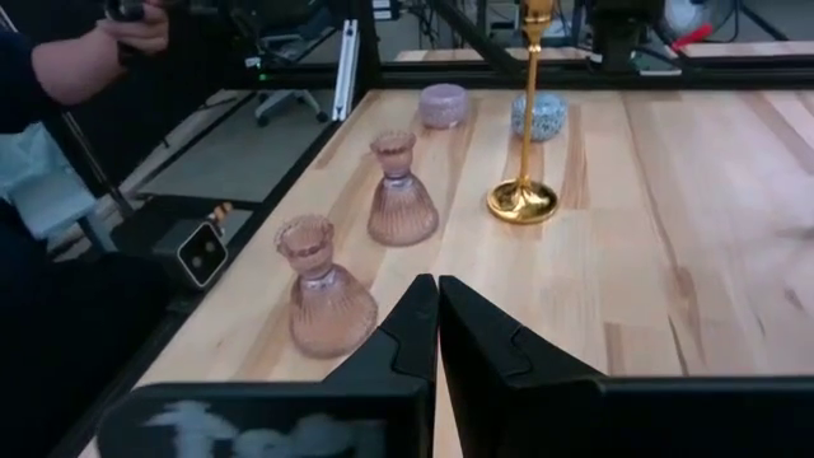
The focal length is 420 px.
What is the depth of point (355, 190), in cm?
45.5
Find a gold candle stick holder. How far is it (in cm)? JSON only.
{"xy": [522, 201], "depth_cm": 39.1}
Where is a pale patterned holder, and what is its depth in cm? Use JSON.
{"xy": [402, 223], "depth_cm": 37.2}
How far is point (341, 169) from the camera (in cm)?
48.8
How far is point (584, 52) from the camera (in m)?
0.65
